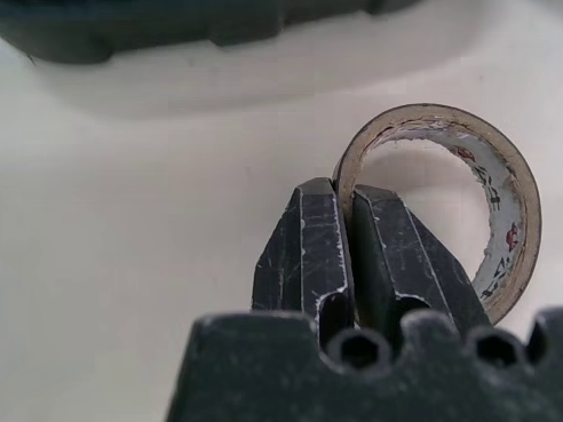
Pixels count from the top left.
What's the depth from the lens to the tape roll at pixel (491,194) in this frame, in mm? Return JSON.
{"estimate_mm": 123}
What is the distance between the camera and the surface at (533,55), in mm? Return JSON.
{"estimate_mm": 132}
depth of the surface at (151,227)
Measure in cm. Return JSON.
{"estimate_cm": 11.6}
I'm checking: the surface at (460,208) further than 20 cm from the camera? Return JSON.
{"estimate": false}
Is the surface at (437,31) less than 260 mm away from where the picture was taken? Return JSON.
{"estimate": true}
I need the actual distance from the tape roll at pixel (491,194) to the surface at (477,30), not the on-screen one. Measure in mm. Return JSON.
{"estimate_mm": 52}
